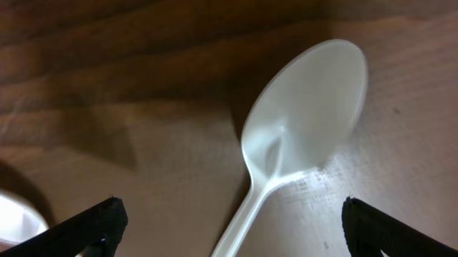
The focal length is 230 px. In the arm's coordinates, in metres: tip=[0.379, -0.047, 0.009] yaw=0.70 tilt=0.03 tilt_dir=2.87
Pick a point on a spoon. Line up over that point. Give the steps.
Spoon: at (304, 113)
Going straight down, the gripper lands at: (229, 182)
Offset right in the picture ≈ 0.030 m
Offset up in the picture ≈ 0.037 m
Picture right, in the arm's axes = (cos(yaw), sin(yaw)) = (cos(0.70), sin(0.70)) = (0.765, 0.644)
Picture up, in the arm's axes = (-sin(yaw), cos(yaw)) = (-0.644, 0.765)
Move = offset right * picture right + offset up * picture up = 0.030 * (0.765, 0.644) + 0.037 * (-0.644, 0.765) = (-0.001, 0.048) m
Goal = tip + move = (0.379, -0.047) + (-0.001, 0.048) = (0.378, 0.001) m
Length of the move = sqrt((-0.001)^2 + 0.048^2) = 0.048 m
Lined up before the move (within 0.02 m)? 0.048 >= 0.02, so no
